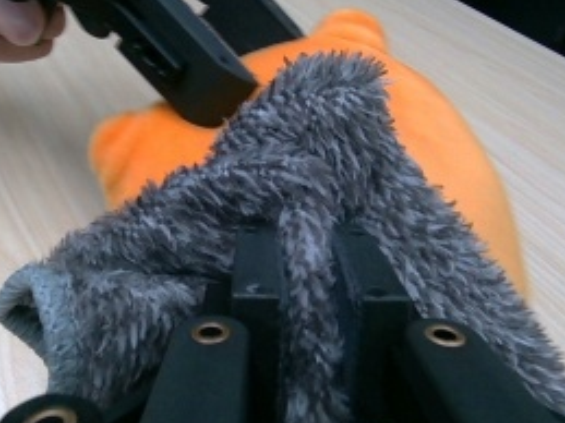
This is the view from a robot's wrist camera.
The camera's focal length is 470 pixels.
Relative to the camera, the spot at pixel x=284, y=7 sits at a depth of 45 centimetres.
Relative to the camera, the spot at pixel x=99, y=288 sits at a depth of 8 centimetres.
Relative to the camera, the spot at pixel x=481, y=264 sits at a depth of 10 centimetres.
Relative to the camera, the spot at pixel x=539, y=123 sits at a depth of 37 centimetres.
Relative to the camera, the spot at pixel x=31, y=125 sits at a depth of 26 centimetres.
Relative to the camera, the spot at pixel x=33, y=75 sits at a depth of 29 centimetres.
